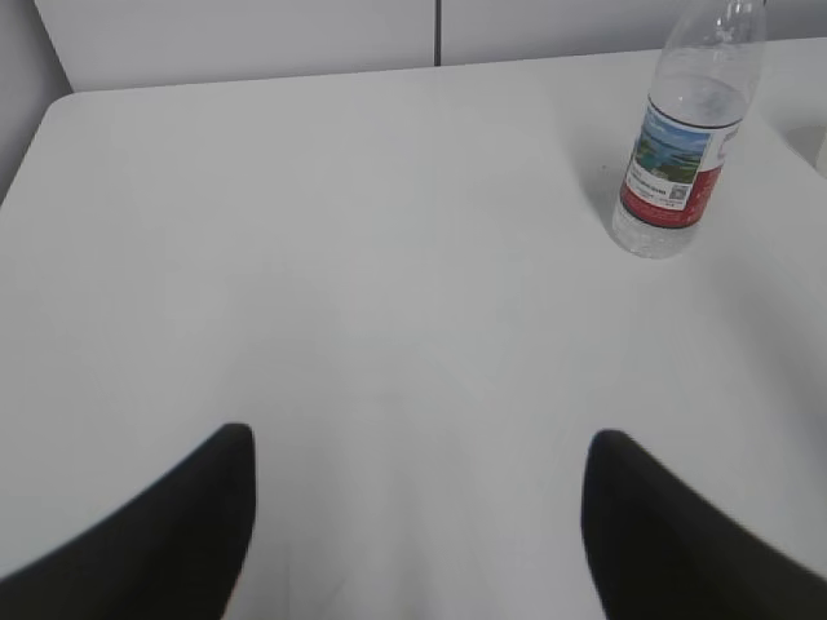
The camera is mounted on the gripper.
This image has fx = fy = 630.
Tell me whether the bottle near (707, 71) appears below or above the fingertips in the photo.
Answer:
above
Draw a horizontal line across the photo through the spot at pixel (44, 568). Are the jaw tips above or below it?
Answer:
above
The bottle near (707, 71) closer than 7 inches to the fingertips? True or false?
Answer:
false
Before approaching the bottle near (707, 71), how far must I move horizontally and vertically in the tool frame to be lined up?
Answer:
right by 6.9 inches; up by 2.4 inches
